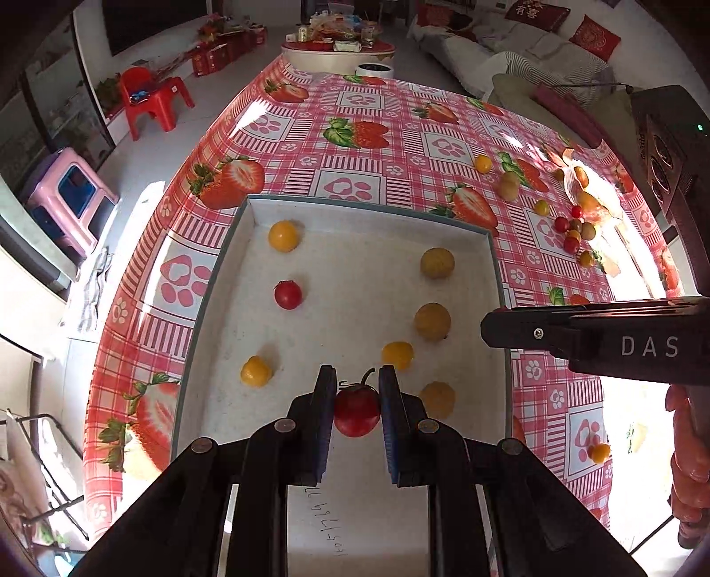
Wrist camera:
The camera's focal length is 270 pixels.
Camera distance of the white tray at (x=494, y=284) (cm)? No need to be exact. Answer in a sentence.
Relative to the camera, the white tray at (x=494, y=284) sits at a depth of 19 cm.
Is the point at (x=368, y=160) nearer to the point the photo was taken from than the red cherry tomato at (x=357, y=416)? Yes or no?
no
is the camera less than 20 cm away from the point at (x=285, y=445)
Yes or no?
yes
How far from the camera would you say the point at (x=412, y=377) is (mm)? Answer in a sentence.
From the viewpoint of this photo, the point at (x=412, y=377) is 185 mm away.
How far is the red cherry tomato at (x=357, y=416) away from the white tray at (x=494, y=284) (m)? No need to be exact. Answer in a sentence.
The white tray at (x=494, y=284) lies at a distance from the red cherry tomato at (x=357, y=416) of about 0.15 m.
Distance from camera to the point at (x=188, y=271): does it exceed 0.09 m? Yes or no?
yes
